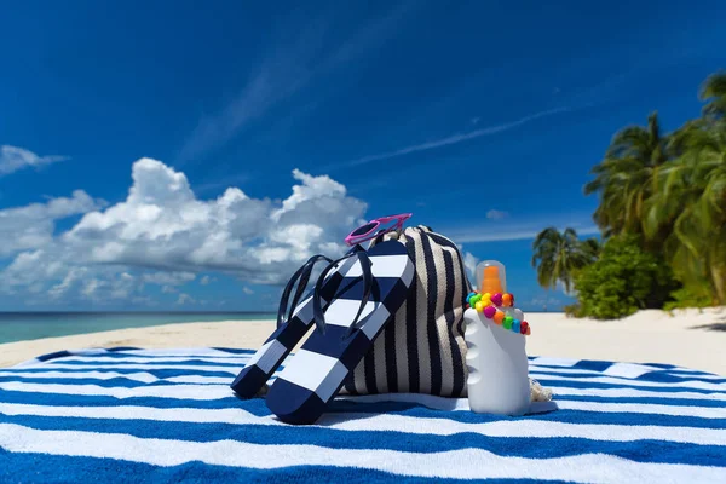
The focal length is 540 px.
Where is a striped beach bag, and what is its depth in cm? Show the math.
Position in the image: (421, 326)
Opposite edges: (404, 392), (443, 236)
Span in the image = √((443 - 404)² + (392 - 236)²) = 161 px
Actual span ≈ 20.7 cm
Distance from the camera = focal length · actual span / span in the image = 540 · 20.7 / 161 = 69.4 cm
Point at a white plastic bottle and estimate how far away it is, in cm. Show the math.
Position in the image: (495, 355)
Opposite edges: (485, 261), (501, 414)
Span in the image = √((501 - 485)² + (414 - 261)²) = 154 px
Actual span ≈ 17.4 cm
Distance from the camera = focal length · actual span / span in the image = 540 · 17.4 / 154 = 61.0 cm
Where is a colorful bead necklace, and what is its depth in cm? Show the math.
Position in the image: (495, 312)
Opposite edges: (471, 293), (530, 332)
Span in the image = √((530 - 471)² + (332 - 293)²) = 71 px
Actual span ≈ 8.0 cm
Distance from the camera = focal length · actual span / span in the image = 540 · 8.0 / 71 = 60.8 cm
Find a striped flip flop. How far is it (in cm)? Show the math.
Position in the image: (341, 333)
Opposite edges: (283, 420), (404, 246)
Span in the image = √((404 - 283)² + (420 - 246)²) = 212 px
Actual span ≈ 24.5 cm
Distance from the camera = focal length · actual span / span in the image = 540 · 24.5 / 212 = 62.4 cm
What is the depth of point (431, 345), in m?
0.677
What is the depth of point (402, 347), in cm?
68.3
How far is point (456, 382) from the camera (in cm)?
69.1
